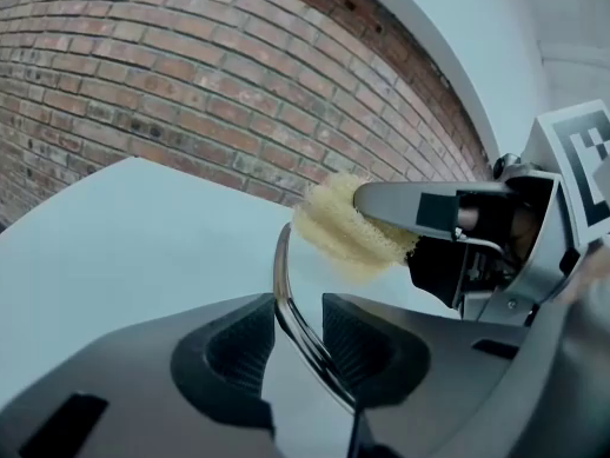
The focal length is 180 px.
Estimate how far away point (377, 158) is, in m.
0.586
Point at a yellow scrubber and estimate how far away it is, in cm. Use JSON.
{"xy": [363, 246], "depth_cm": 13.4}
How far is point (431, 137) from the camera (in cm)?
61.0
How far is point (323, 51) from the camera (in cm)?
39.5
